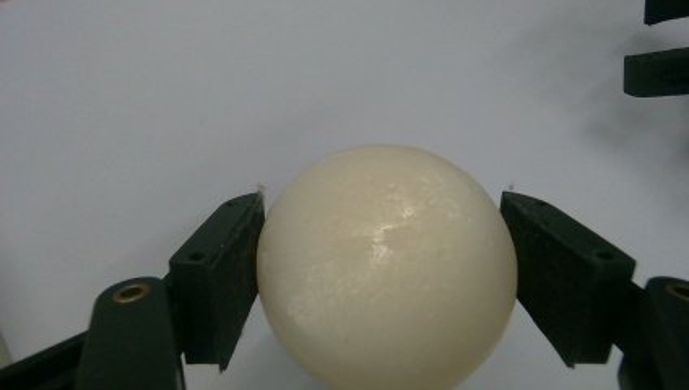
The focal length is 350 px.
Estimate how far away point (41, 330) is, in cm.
14.9
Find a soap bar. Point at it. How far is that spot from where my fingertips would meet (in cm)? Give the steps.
Where the fingertips would meet: at (374, 218), depth ~ 11.4 cm
Soap bar: at (385, 270), depth ~ 7.3 cm
Forward = object depth - fingertip depth = 7.3 - 11.4 = -4.1 cm
Right of the fingertips ~ -0.1 cm
Down from the fingertips ~ 0.8 cm
Distance = sqrt(forward**2 + right**2 + down**2) = sqrt((-4.1)**2 + (-0.1)**2 + 0.8**2) = 4.2 cm
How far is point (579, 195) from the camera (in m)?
0.195
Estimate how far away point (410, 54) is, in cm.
25.2
